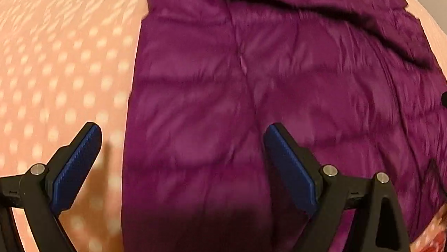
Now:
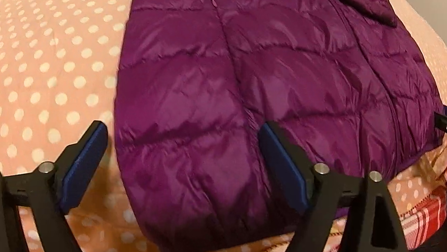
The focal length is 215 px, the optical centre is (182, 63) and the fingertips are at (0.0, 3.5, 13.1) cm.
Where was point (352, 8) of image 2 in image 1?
[393, 51]
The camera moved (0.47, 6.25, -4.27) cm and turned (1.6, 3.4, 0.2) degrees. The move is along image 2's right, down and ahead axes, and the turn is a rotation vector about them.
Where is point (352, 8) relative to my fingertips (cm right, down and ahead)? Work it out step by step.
In image 1: (393, 51)
Lens distortion: too large to triangulate
Depth ≈ 21.1 cm
Right of the camera ≈ 22.7 cm
Down from the camera ≈ -7.4 cm
Offset = (right, down, depth) − fingertips = (22.7, -7.4, 21.1) − (0.0, 3.5, 13.1) = (22.7, -10.9, 8.0) cm
Would closing now pinch that exact spot? no
